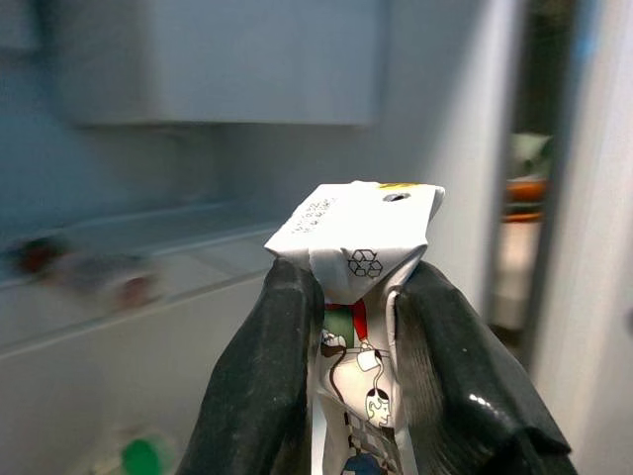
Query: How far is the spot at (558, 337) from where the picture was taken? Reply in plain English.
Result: It's 10.8 in away.
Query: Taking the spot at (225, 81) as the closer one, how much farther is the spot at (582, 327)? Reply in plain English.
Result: Looks like 1.4 in.
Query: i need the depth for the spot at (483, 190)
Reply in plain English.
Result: About 11.3 in.
